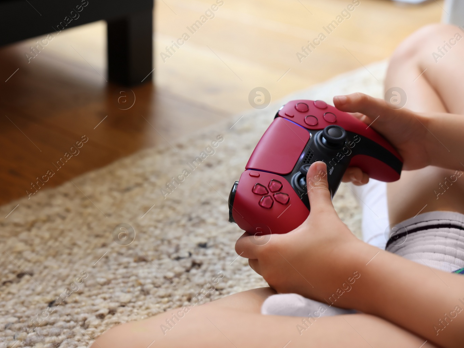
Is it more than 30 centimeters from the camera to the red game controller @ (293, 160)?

yes

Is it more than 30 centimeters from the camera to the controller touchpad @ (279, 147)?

yes

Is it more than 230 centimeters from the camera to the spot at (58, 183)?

no

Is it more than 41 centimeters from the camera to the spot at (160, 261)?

yes

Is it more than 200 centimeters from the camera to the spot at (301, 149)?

no

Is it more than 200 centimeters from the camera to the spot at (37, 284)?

no

